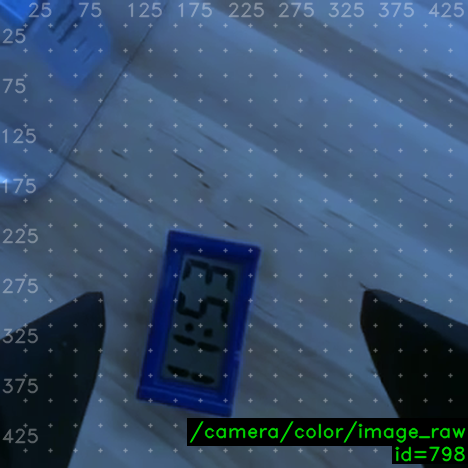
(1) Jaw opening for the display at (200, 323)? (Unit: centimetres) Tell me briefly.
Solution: That'd be about 3.4 centimeters.
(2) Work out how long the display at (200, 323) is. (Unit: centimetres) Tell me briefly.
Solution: I make the display at (200, 323) about 6.1 centimeters.
